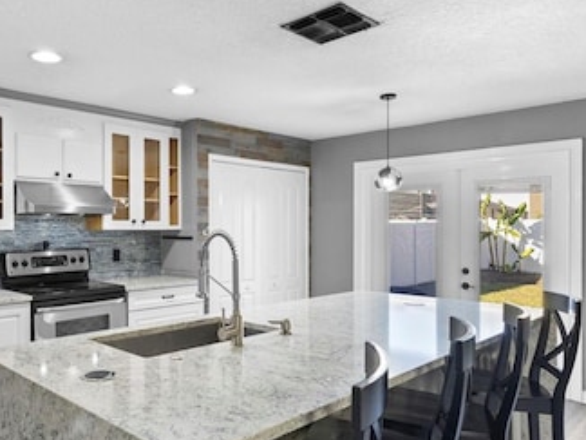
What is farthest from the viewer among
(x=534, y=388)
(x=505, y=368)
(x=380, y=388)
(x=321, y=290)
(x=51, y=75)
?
(x=321, y=290)

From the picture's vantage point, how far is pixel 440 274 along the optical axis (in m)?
5.36

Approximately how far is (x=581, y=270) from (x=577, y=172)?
0.77m

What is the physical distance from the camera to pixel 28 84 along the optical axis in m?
3.57

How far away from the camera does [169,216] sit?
4.89 meters

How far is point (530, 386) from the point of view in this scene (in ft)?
9.20

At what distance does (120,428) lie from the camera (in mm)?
1151

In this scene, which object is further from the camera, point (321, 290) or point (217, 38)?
point (321, 290)

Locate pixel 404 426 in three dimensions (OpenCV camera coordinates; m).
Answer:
(0.40, 0.77, 2.10)

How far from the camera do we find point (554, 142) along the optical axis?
4797mm

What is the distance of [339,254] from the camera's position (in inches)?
239

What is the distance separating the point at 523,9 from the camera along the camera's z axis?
2738mm

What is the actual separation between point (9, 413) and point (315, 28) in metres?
2.22

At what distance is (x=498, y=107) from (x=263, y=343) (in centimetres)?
358

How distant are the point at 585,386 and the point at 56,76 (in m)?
4.63

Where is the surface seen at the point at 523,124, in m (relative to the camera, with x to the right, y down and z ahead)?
(1.88, -0.81, 4.94)

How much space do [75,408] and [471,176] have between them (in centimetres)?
452

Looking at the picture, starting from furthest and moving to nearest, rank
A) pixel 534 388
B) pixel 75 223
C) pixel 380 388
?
pixel 75 223 → pixel 534 388 → pixel 380 388

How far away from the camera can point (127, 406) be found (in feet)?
4.23

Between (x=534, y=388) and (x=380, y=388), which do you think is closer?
(x=380, y=388)

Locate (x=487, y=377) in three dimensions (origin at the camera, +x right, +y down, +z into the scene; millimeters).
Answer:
(864, 726, 2647)

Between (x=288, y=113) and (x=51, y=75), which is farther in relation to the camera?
(x=288, y=113)

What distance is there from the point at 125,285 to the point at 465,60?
9.51ft
